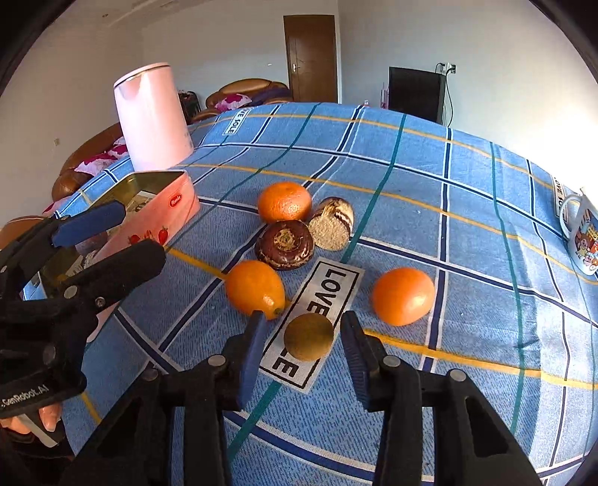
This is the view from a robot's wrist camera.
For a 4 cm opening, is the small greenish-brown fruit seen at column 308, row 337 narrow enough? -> yes
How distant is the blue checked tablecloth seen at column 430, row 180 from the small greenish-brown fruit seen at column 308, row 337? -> 25.8 cm
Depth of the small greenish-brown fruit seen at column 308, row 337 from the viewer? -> 11.4 cm
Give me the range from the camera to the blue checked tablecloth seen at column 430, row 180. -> 25.4 cm
